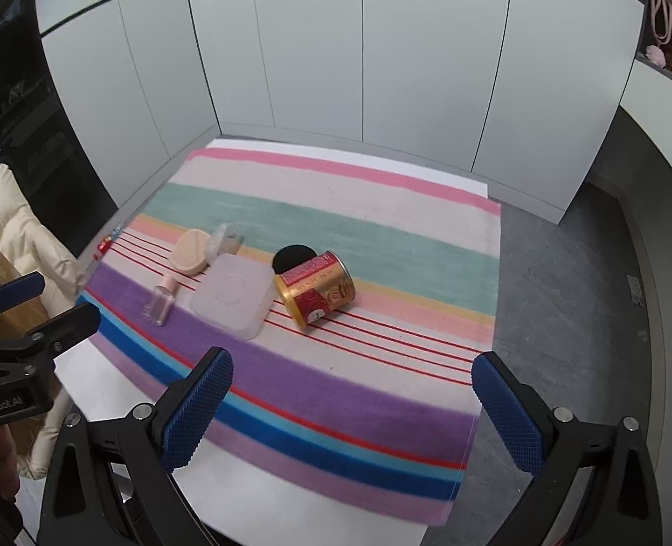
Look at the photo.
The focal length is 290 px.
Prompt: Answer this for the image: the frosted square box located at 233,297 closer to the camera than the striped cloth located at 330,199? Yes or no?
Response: yes

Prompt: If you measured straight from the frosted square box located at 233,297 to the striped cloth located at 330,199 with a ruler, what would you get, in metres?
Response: 0.194 metres

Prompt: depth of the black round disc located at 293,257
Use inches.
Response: 12.7 inches

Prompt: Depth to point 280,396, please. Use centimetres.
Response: 24.8 centimetres

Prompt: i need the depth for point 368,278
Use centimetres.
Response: 31.5 centimetres

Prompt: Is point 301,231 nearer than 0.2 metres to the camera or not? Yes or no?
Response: no

